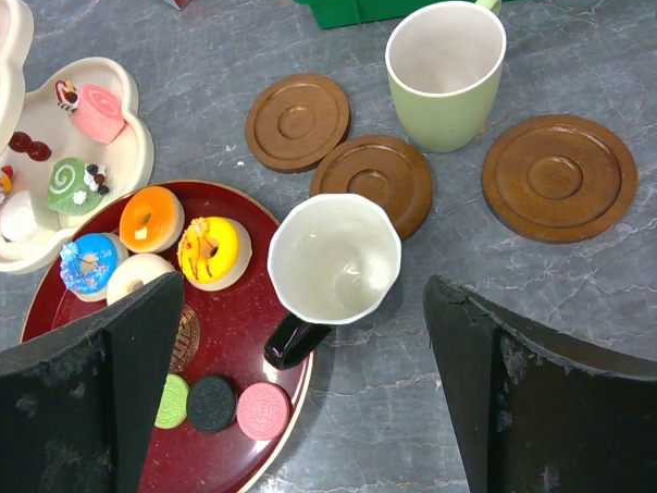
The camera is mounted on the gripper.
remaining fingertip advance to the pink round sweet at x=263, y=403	1.2 in
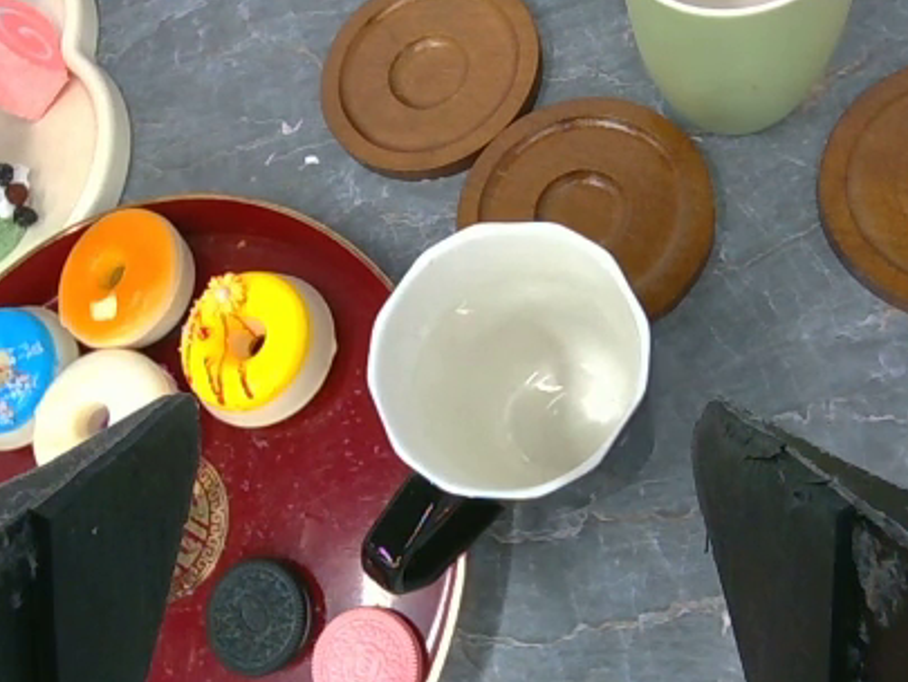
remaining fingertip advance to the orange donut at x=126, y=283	7.3 in
